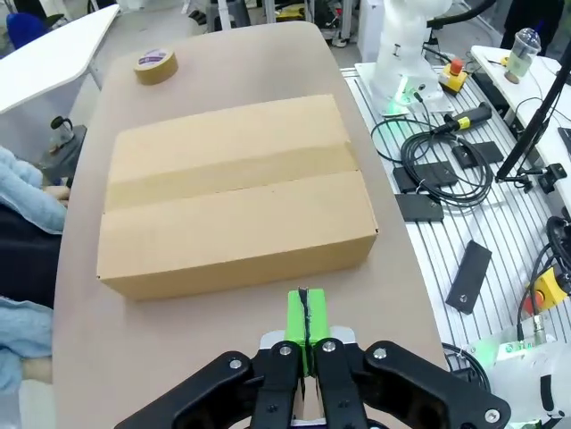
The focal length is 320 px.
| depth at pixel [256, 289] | 444 mm |
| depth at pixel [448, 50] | 2285 mm |
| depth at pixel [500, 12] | 2387 mm |
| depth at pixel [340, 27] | 2126 mm |
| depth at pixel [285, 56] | 705 mm |
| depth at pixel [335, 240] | 363 mm |
